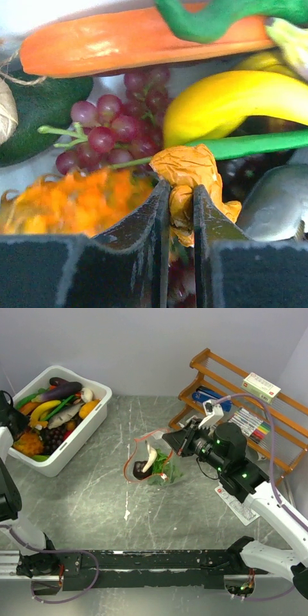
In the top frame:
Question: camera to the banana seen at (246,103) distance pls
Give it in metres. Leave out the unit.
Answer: 0.187

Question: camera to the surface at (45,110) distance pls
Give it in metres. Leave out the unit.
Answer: 0.188

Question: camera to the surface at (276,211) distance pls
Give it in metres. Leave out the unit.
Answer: 0.193

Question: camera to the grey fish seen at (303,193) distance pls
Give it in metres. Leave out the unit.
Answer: 0.212

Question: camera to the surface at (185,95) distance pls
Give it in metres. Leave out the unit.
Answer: 0.194

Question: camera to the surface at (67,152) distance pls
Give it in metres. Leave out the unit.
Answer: 0.207

